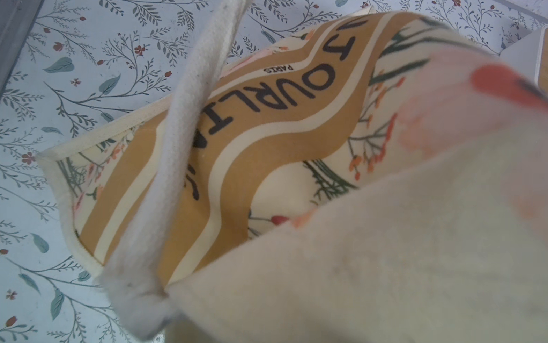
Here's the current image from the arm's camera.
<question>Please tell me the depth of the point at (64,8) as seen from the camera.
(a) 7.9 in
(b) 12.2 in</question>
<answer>b</answer>
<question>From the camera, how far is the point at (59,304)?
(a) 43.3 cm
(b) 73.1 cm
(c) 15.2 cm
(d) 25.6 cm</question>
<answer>d</answer>
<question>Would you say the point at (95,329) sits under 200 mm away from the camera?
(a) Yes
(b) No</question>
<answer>b</answer>
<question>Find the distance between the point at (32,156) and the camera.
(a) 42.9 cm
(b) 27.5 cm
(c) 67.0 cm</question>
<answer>b</answer>
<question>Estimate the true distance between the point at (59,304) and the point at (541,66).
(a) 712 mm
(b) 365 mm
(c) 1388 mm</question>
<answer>a</answer>
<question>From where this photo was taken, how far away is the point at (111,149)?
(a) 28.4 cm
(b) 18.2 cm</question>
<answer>a</answer>
